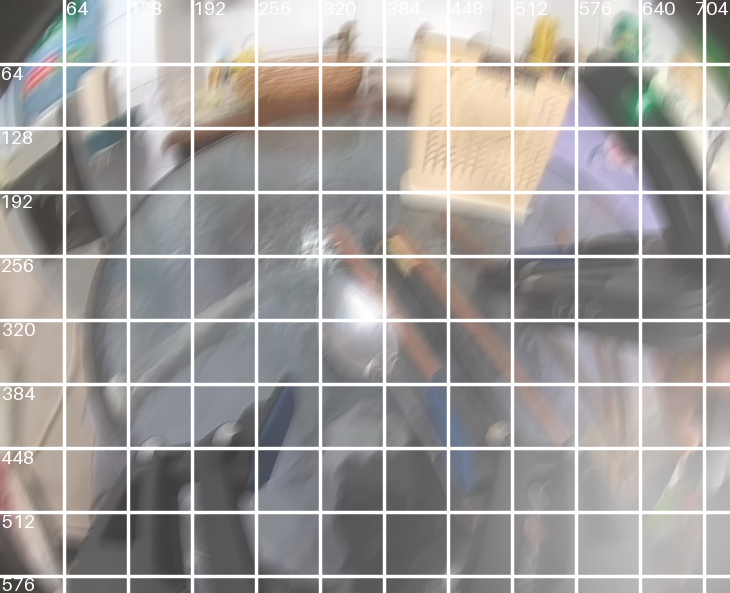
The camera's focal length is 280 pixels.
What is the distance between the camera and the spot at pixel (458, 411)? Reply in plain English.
Around 9 cm.
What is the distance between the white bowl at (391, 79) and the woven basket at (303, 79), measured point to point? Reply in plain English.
Straight line: 24 cm.
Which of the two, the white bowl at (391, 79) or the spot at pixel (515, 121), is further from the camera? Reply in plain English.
Looks like the white bowl at (391, 79).
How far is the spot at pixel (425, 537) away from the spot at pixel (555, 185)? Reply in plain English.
Straight line: 48 cm.
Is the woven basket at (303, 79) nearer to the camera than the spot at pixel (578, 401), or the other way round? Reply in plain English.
Should be the spot at pixel (578, 401).
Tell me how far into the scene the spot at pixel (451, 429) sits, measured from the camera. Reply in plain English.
Close to 8 cm.
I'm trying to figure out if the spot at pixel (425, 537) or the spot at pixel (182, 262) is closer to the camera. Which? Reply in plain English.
That's the spot at pixel (425, 537).
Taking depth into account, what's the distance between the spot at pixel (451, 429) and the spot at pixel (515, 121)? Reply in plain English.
It's about 24 cm.
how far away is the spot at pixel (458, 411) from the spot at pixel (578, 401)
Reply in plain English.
The distance is about 11 cm.
